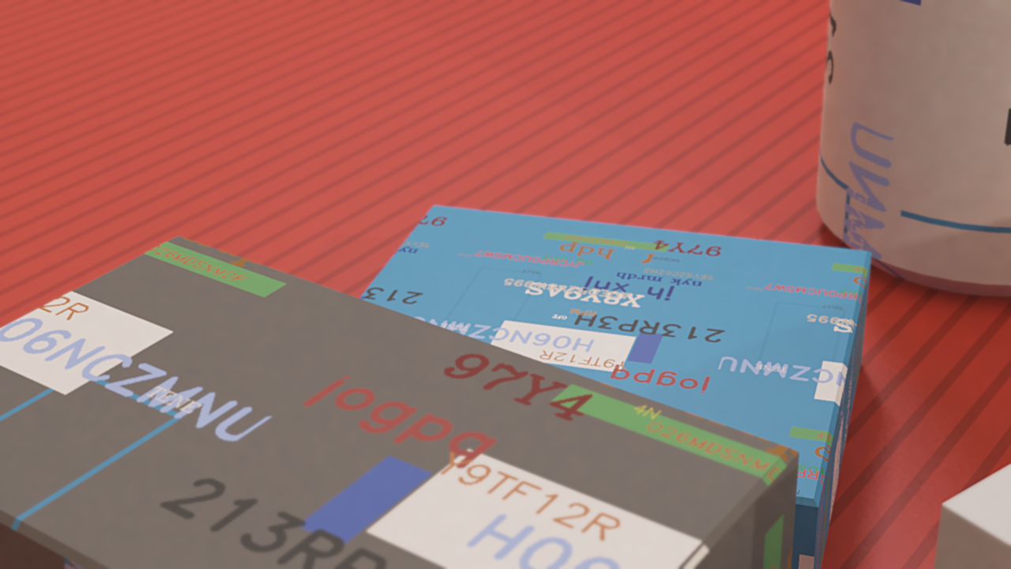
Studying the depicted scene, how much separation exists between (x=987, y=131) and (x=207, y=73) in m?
0.244

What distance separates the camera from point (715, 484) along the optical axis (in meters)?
0.154

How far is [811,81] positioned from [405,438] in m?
0.288

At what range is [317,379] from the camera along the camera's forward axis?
175 mm

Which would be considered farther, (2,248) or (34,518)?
(2,248)

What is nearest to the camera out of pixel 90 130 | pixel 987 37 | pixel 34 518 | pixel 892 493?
pixel 34 518

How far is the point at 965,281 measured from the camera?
0.306 meters

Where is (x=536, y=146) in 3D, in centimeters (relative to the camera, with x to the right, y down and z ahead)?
(0.8, -3.6, 39.0)

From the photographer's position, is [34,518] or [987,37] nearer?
[34,518]

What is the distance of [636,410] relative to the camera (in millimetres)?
166

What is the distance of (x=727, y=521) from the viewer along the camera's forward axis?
14.9 cm

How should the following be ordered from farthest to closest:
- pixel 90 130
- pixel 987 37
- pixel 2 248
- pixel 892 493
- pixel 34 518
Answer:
pixel 90 130 > pixel 2 248 > pixel 987 37 > pixel 892 493 > pixel 34 518

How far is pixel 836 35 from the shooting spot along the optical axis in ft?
1.026

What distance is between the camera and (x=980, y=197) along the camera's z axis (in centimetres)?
29.7

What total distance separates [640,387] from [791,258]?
2.09 inches

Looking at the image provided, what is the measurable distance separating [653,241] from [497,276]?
3.2 centimetres

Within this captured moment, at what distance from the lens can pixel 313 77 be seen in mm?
440

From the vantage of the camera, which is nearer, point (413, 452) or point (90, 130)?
point (413, 452)

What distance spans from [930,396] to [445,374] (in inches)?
5.42

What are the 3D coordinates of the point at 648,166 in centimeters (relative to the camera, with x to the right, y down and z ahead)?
(3.6, -3.0, 37.7)

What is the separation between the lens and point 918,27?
11.34 inches

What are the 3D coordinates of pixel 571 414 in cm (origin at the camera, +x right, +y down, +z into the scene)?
(0.7, 1.5, 16.6)

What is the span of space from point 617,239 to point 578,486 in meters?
0.136
